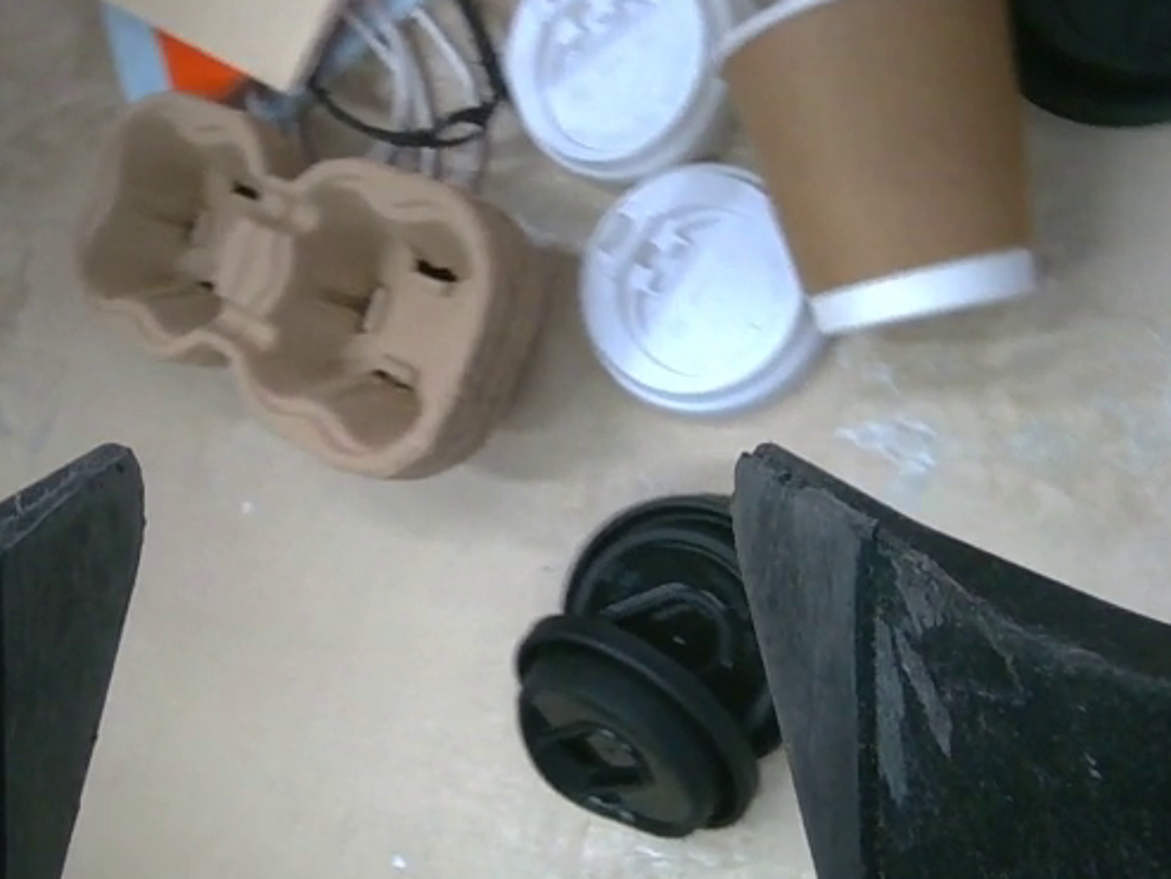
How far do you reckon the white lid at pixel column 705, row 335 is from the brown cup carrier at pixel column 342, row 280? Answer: 140 mm
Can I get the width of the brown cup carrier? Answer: 98 mm
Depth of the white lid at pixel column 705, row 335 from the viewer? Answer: 356 mm
